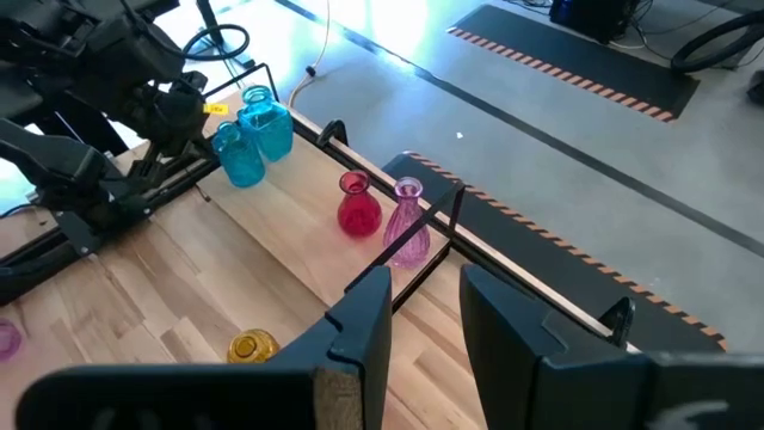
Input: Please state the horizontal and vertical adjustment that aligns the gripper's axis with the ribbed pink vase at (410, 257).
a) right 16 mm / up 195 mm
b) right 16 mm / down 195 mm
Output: b) right 16 mm / down 195 mm
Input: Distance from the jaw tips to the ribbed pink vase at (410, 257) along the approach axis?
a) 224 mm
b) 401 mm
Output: b) 401 mm
